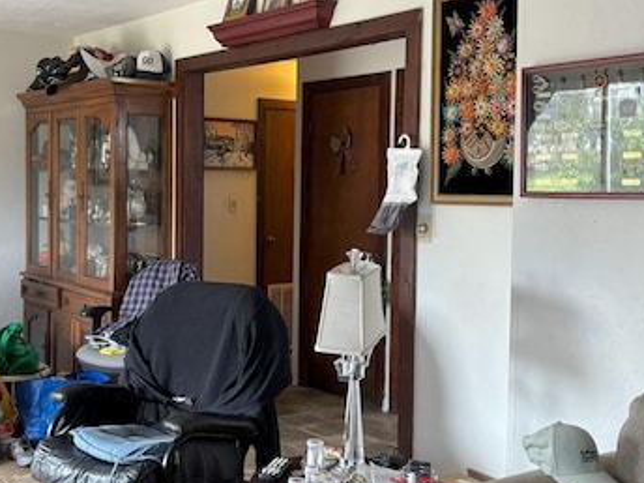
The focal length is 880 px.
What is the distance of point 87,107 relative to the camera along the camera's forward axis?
496 centimetres

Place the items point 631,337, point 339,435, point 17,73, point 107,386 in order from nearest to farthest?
point 631,337, point 107,386, point 339,435, point 17,73

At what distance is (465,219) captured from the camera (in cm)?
330

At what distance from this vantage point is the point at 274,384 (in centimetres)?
310

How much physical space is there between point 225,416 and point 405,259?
3.32 feet

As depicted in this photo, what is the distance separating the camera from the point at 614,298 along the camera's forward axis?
2.60 m

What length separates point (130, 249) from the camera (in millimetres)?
4849

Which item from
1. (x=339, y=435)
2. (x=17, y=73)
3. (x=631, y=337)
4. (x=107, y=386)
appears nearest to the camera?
(x=631, y=337)

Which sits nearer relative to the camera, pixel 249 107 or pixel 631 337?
pixel 631 337

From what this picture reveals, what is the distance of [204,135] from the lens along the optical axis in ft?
16.9

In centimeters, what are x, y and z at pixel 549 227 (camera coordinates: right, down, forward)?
(69, -4, 276)

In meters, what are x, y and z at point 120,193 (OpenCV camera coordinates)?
(-1.12, -0.27, 4.79)

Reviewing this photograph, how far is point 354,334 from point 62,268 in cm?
318

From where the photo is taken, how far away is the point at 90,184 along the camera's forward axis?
5012 millimetres

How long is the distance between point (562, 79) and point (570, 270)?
1.90 feet

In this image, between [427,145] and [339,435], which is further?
[339,435]

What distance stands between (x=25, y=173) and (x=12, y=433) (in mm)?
2036

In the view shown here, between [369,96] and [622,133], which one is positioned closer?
[622,133]

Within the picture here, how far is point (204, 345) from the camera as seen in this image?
3.28 m

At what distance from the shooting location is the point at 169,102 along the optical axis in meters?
4.94

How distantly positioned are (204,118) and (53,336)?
5.31ft

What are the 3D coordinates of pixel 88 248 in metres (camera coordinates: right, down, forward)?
(-1.36, 0.04, 5.03)

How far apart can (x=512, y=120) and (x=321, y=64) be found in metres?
2.52
